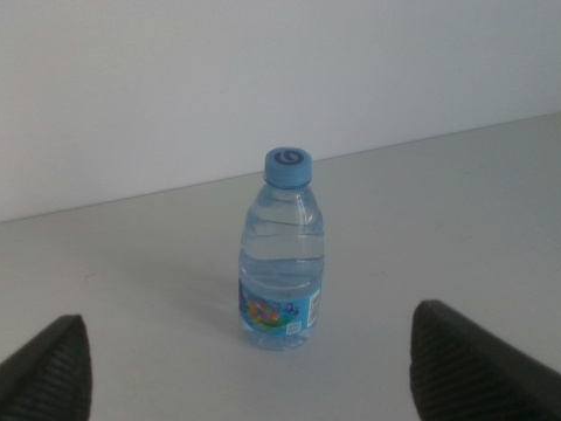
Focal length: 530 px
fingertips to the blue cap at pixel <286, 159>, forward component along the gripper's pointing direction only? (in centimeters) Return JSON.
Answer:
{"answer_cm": 22.6}
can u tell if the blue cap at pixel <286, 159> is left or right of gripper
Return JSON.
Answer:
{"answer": "right"}
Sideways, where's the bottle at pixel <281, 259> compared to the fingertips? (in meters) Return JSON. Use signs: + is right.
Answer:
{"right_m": 0.026}
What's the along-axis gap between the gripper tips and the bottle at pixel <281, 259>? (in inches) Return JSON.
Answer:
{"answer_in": 8.6}
